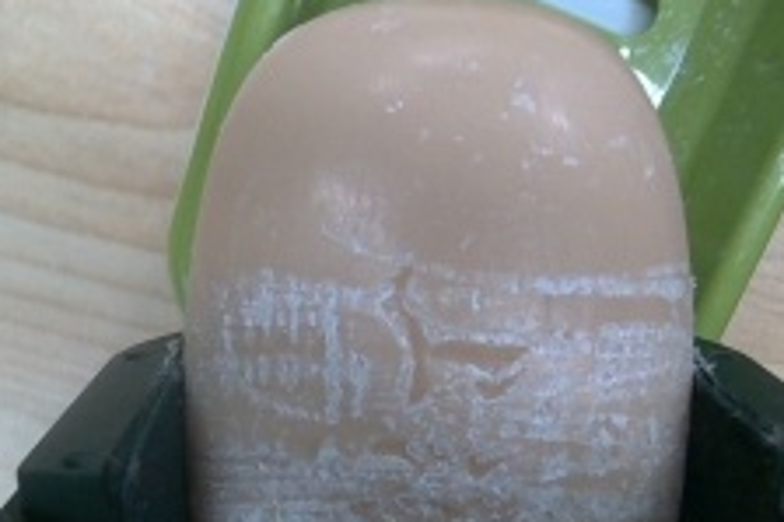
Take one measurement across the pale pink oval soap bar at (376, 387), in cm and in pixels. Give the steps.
Physical span ~ 5.2 cm
Endpoints: (190, 387), (691, 387)
Span in pixels = 691 - 190 = 501 px
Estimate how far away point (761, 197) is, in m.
0.127
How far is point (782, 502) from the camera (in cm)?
7.1
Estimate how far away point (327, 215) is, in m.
0.069
